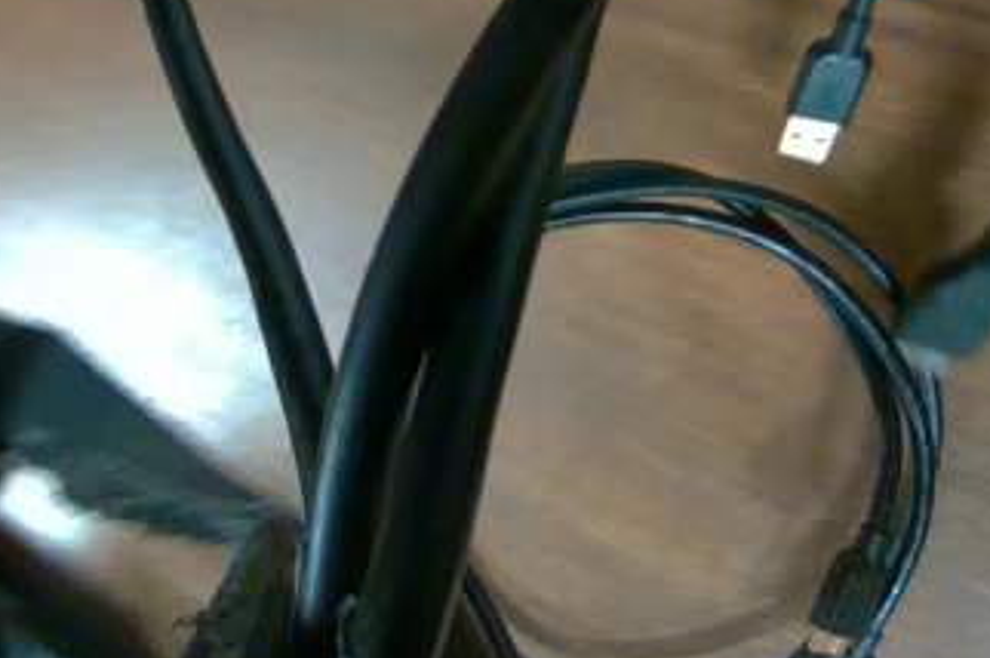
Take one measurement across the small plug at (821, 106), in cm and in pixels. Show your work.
True span ≈ 3.1 cm
Edges: (804, 158), (839, 53)
Apparent span = sqrt((839 - 804)^2 + (158 - 53)^2) = 111 px
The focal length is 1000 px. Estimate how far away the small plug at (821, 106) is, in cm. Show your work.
Depth = focal length * true span / apparent span = 1000 * 3.1 / 111 = 27.9 cm
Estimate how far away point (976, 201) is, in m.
0.268
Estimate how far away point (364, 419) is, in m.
0.070
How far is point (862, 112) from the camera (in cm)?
28.1
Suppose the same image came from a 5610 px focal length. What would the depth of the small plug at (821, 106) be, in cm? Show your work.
Depth = focal length * true span / apparent span = 5610 * 3.1 / 111 = 156.7 cm
